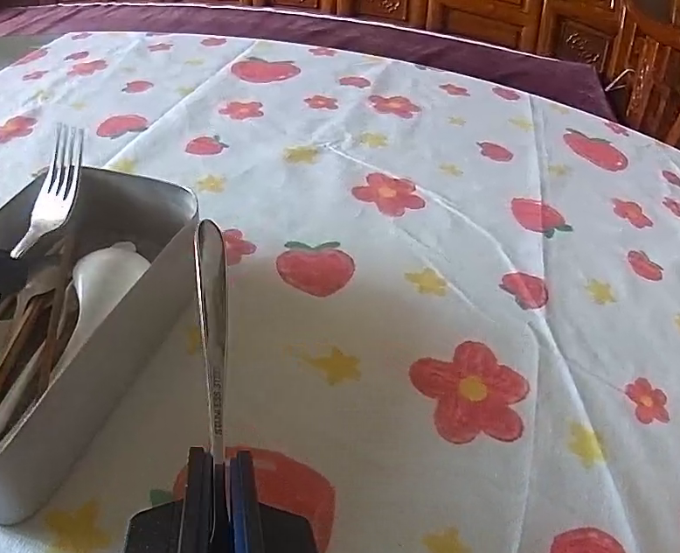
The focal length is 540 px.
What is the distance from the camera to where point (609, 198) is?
467 mm

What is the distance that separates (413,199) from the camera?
416 millimetres

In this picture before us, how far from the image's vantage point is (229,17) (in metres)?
1.140

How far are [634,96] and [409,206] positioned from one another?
2.564 ft

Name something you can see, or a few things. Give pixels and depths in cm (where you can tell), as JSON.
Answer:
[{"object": "rectangular grey metal tin", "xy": [83, 410], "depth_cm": 22.0}, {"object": "shiny stainless-steel spoon", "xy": [211, 323]}, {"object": "white strawberry-and-flower cloth", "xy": [485, 288], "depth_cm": 35.0}]

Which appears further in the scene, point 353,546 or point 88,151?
point 88,151

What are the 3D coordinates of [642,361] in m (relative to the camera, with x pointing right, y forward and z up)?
(0.207, 0.319, -0.049)

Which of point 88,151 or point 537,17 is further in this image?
point 537,17

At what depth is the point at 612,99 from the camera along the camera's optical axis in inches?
38.99

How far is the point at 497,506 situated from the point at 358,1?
1.241 meters

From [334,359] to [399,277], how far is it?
0.082 metres

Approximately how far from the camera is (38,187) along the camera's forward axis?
0.309 meters

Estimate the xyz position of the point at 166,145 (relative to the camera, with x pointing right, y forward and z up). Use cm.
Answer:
(-14.9, 45.0, 11.8)

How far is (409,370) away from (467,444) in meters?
0.053

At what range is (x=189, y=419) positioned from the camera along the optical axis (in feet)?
0.832

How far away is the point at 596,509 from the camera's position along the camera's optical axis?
0.238 meters

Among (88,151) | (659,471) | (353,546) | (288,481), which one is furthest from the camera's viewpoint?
(88,151)

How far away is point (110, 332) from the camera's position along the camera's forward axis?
22.9 centimetres
